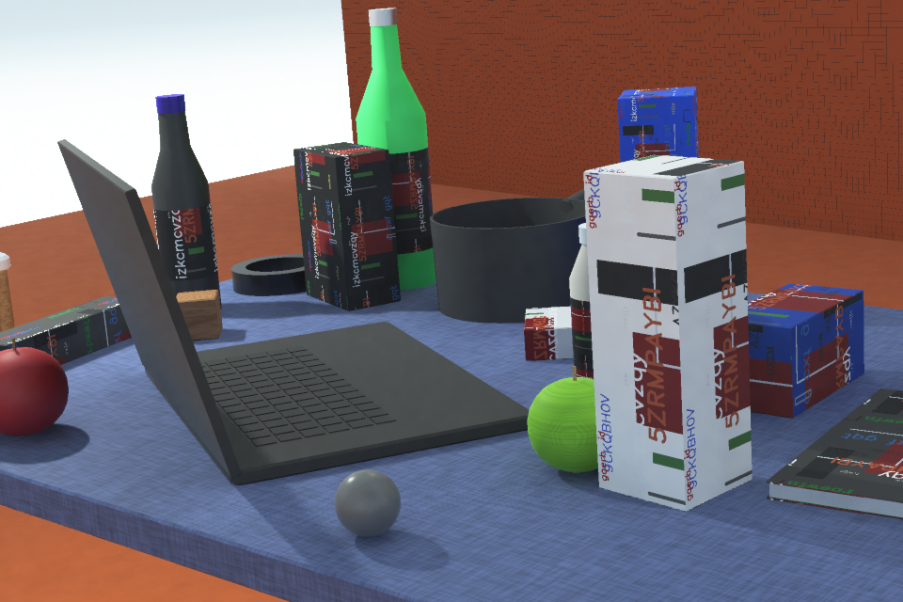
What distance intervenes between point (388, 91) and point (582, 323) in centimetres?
51.1

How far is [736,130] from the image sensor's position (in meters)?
5.079

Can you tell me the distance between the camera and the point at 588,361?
1.224 metres

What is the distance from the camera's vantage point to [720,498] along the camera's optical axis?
1008mm

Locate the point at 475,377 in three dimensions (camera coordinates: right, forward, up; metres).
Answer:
(0.020, 1.279, -0.064)

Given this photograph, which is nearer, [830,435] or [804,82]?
[830,435]

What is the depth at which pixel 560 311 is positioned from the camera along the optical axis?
4.621 feet

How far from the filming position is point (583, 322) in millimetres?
1218

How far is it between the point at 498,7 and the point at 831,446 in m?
4.966

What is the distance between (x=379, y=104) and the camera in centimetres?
163.4

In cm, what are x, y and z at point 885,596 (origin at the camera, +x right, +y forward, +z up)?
(24.0, 84.6, -16.4)

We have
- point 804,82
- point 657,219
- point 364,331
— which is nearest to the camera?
point 657,219

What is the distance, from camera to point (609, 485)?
1.033m

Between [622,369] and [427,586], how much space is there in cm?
20.3

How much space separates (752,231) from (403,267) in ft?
11.364

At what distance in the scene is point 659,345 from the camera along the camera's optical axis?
38.34 inches

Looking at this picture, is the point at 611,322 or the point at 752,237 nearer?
the point at 611,322
